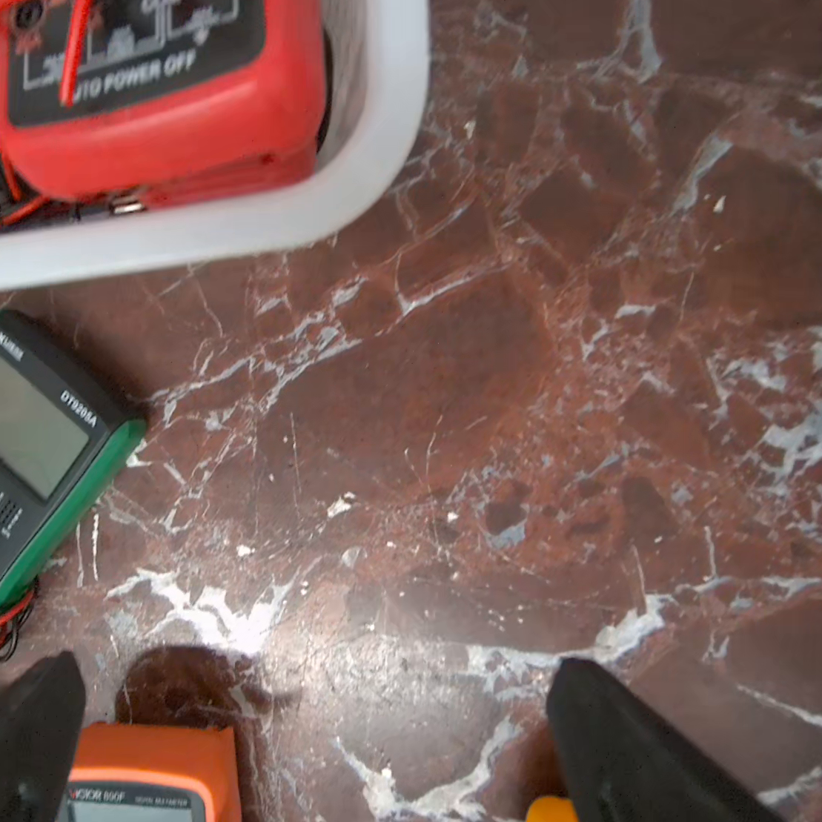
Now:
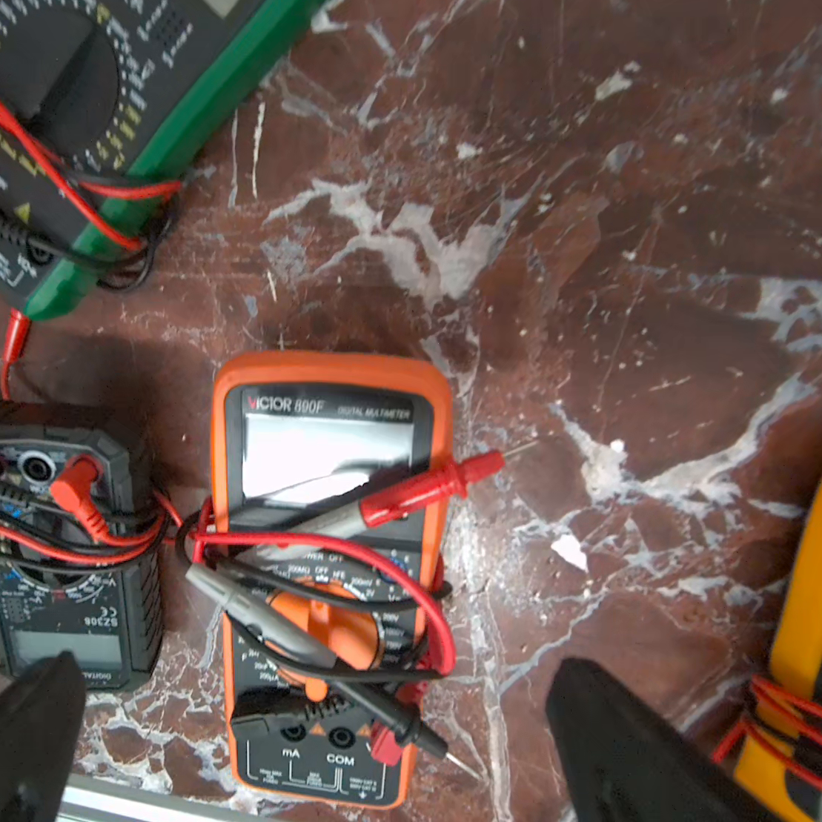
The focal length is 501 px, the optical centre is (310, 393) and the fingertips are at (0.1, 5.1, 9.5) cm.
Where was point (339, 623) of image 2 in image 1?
out of view
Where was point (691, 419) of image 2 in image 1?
[437, 751]
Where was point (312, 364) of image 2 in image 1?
[116, 766]
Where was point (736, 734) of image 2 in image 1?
out of view
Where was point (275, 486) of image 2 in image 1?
out of view
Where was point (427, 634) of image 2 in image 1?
out of view
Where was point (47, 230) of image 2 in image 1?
out of view
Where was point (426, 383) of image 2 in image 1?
[197, 780]
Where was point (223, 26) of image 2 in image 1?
[44, 506]
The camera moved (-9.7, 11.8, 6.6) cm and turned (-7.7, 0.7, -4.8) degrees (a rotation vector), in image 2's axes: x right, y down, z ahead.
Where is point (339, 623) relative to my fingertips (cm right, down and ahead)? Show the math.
Match in image 1: out of view, so can't triangulate
Estimated depth ≈ 17.9 cm
Right of the camera ≈ 1.0 cm
Down from the camera ≈ 7.7 cm
Offset = (right, down, depth) - fingertips = (1.0, 7.7, 17.9) - (0.1, 5.1, 9.5) = (0.9, 2.6, 8.4) cm
Would closing now pinch that exact spot? no
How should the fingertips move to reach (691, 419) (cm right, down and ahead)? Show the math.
Match in image 1: (437, 751)
Lens distortion: small
Without the rotation = (437, 751) rotated by (7.7, -0.7, 4.8) degrees = (395, 665)
Disparity in x = 395 - 691 = -296 px
Pixels from centre = 395 - 310 = 85 px
Depth = (focal length * move right - pixels from centre * move ahead) / disparity = (501 * (-9.7) - 85 * 6.6) / (-296) = (-4859.7 - 561) / (-296) = -5420.7 / (-296) = 18.3 cm
Right of the camera = (x - centre x) * depth / focal length = (691 - 310) * 18.3 / 501 = 13.9 cm
Down from the camera = (y - centre y) * depth / focal length = (419 - 393) * 18.3 / 501 = 0.9 cm
Offset = (right, down, depth) - fingertips = (13.9, 0.9, 18.3) - (0.1, 5.1, 9.5) = (13.8, -4.2, 8.8) cm
Would closing now pinch that exact spot? no
